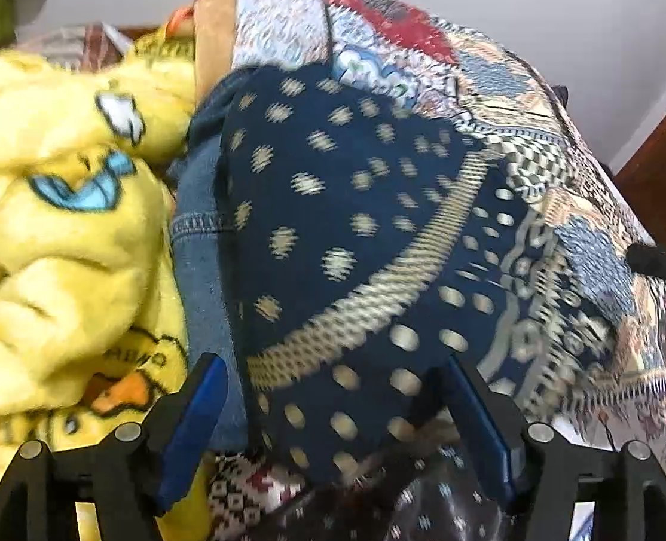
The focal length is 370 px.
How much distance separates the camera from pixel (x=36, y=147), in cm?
15.1 cm.

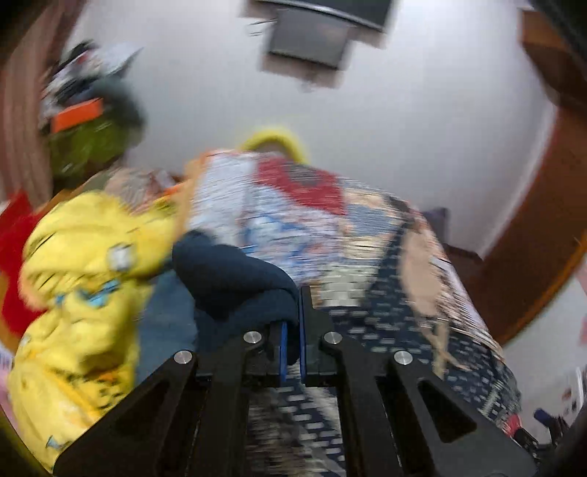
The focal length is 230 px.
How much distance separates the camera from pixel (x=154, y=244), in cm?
31.1 cm.

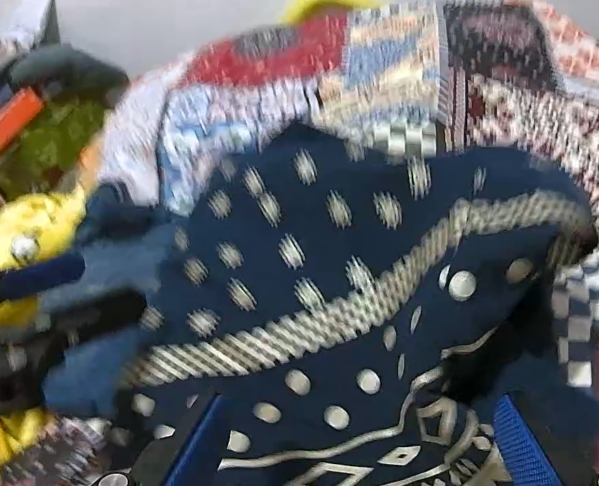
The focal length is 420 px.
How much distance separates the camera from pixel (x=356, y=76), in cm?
49.0 cm.

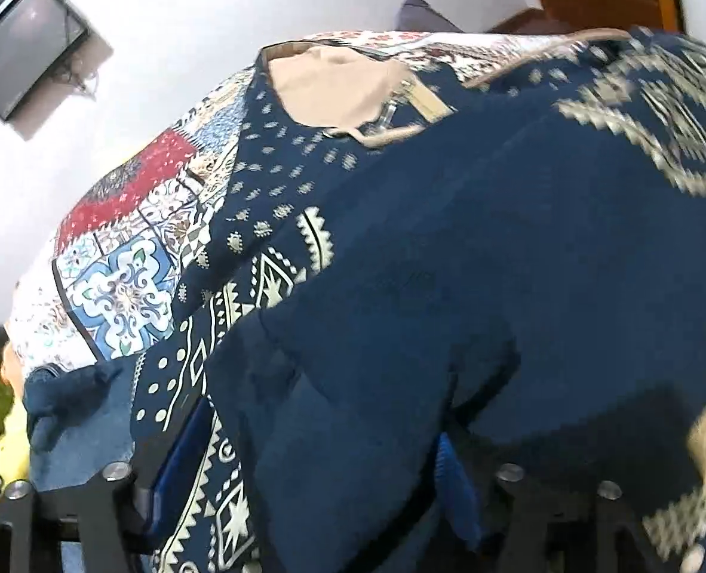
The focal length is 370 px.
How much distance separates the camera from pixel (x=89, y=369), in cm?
28.4 cm.

